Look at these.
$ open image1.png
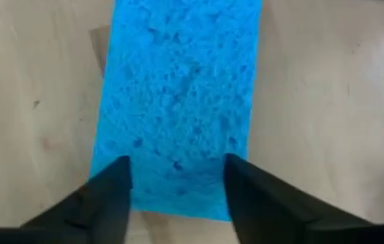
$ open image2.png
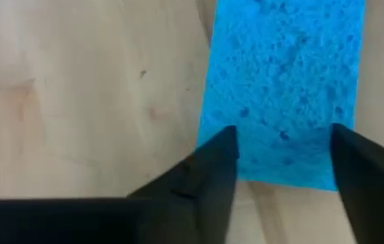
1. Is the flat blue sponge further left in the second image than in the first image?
no
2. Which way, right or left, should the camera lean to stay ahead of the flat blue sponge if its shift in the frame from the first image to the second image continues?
right
